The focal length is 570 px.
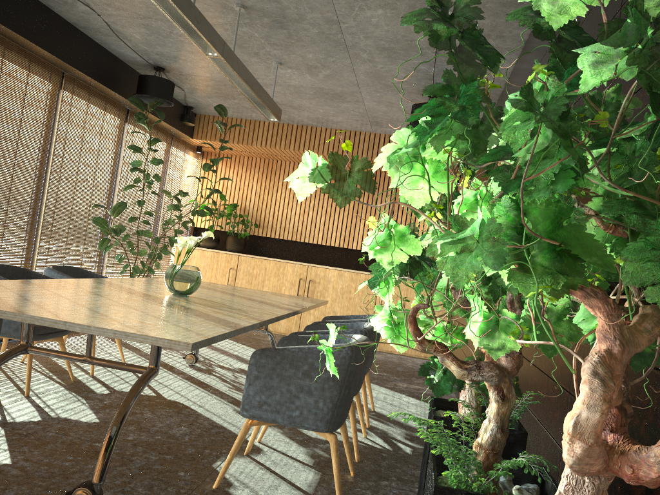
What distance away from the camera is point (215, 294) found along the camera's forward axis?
5.08 m

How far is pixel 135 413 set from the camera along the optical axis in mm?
4390

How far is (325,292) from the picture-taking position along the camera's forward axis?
9.67 meters

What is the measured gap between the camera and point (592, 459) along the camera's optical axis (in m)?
0.73

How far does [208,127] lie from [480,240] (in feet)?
30.7

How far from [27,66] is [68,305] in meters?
3.95

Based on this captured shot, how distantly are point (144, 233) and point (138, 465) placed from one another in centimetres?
592

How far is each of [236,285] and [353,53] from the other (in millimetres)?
5203

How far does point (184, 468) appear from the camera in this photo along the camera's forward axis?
3463 millimetres

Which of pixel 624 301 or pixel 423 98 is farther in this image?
pixel 423 98

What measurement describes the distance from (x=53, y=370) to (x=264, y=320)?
2730 mm

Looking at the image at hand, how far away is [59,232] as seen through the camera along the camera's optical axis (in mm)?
6824

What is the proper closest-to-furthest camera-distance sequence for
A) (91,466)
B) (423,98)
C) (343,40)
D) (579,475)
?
(579,475) < (91,466) < (343,40) < (423,98)

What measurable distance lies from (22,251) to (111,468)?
3.79 m

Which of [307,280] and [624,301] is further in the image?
[307,280]

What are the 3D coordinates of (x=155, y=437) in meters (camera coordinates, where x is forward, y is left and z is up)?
(3.93, 1.20, -1.31)

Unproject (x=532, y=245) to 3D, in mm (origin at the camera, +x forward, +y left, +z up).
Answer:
(759, -269, 3)

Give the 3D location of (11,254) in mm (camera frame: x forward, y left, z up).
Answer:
(6079, 3383, -79)

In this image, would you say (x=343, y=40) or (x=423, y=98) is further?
(x=423, y=98)

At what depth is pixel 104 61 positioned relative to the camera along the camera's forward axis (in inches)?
269

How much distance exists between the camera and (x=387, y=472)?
3909mm

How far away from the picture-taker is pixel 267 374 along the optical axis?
3.21 meters

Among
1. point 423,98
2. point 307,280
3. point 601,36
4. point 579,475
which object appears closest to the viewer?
point 601,36
